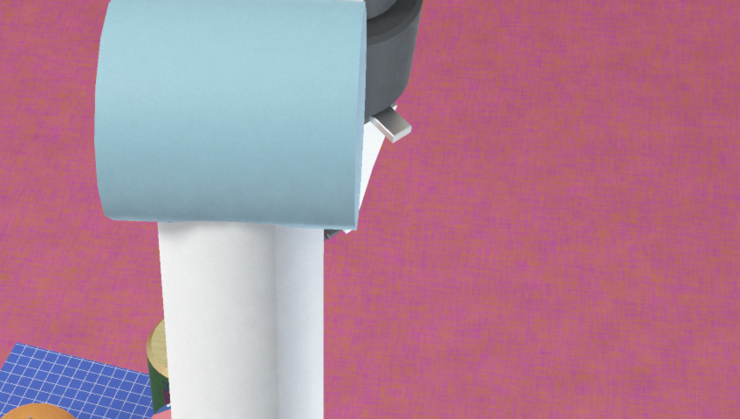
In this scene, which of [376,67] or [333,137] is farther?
[376,67]

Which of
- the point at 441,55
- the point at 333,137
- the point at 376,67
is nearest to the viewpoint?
the point at 333,137

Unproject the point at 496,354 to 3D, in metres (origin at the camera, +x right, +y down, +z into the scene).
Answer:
(0.164, 0.188, 2.341)

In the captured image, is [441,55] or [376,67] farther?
[441,55]

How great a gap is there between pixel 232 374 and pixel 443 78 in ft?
6.979

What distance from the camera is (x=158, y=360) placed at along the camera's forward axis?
51.63 inches

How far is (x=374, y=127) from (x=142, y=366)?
140.4cm

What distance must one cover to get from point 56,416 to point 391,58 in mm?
526

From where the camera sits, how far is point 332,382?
230.5 cm

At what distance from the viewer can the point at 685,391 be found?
230.2 centimetres

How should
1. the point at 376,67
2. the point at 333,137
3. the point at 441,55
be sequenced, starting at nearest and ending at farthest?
the point at 333,137 → the point at 376,67 → the point at 441,55

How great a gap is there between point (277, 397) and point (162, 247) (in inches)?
2.70

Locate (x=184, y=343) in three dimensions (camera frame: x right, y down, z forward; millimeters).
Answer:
(-64, 46, 623)

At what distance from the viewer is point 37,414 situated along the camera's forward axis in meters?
1.326

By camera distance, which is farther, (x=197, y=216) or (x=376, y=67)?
(x=376, y=67)

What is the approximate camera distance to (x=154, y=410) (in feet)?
4.455

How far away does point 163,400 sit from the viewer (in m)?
1.329

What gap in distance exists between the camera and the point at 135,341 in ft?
7.711

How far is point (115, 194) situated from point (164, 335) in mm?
773

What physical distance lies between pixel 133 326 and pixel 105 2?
2.250 ft

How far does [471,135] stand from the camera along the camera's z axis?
8.653 ft

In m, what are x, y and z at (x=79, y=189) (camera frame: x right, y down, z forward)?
(-0.410, -0.028, 2.549)

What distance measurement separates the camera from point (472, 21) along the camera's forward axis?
282.4 cm
